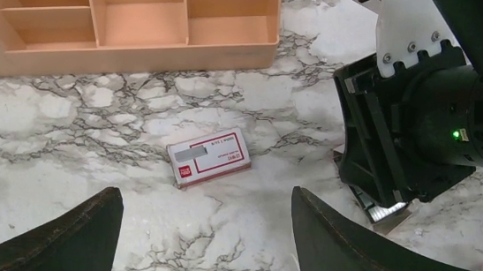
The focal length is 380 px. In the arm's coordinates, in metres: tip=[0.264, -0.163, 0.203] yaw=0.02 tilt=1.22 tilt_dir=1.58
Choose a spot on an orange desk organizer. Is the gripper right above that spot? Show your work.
Orange desk organizer: pixel (92, 11)
Going straight down, the gripper lands at: (206, 246)
Error right in the image ≈ -0.100 m
Error up in the image ≈ 0.188 m
Image right, in the arm's axes = (cos(yaw), sin(yaw)) = (cos(0.02), sin(0.02)) = (1.000, 0.020)
Image up, in the arm's axes = (-sin(yaw), cos(yaw)) = (-0.020, 1.000)
Move = error right × image right + error up × image up = -0.100 × (1.000, 0.020) + 0.188 × (-0.020, 1.000) = (-0.104, 0.186) m
New position = tip + move = (0.264, -0.163) + (-0.104, 0.186) = (0.160, 0.023) m
Distance to move = √((-0.104)² + 0.186²) = 0.213 m
Lined up (within 0.02 m)? 0.213 ≥ 0.02, so no
